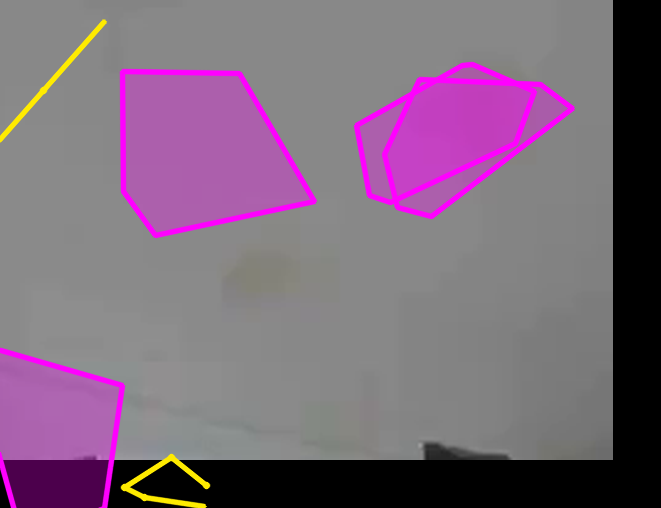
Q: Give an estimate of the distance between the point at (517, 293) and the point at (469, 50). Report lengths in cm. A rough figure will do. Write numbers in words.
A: twenty-one centimetres
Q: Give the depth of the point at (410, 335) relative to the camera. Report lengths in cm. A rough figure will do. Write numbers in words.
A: seventy-one centimetres
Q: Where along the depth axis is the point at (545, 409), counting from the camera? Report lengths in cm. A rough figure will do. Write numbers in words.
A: seventy-two centimetres
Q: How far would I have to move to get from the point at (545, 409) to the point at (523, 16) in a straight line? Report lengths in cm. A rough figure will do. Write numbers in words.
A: thirty-four centimetres
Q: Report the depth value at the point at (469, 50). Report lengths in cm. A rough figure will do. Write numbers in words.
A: sixty-nine centimetres
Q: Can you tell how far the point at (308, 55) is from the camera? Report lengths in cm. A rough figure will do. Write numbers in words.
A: sixty-eight centimetres
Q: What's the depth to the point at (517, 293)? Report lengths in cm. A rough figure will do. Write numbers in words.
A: seventy-one centimetres
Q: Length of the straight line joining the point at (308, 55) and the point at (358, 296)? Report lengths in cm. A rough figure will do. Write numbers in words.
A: twenty-one centimetres
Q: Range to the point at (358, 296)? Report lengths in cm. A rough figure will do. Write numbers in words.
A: seventy-one centimetres
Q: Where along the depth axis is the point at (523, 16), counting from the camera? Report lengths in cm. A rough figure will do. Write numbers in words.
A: sixty-nine centimetres
